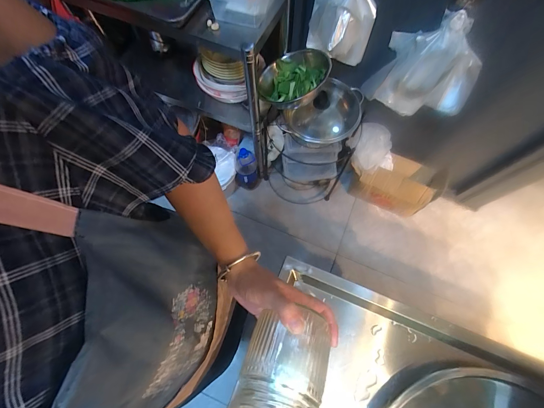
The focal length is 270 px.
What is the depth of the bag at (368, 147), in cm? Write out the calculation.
Edges: (370, 122), (370, 171)
Physical size ≈ 20.2 cm
Size in pixels = 171 - 122 = 49 px
Distance from the camera = focal length × physical size / size in pixels = 270 × 20.2 / 49 = 111.3 cm
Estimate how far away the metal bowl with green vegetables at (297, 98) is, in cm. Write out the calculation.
Edges: (260, 97), (330, 58)
Physical size ≈ 27.3 cm
Size in pixels = √((330 - 260)² + (97 - 58)²) = 80 px
Distance from the camera = focal length × physical size / size in pixels = 270 × 27.3 / 80 = 92.1 cm
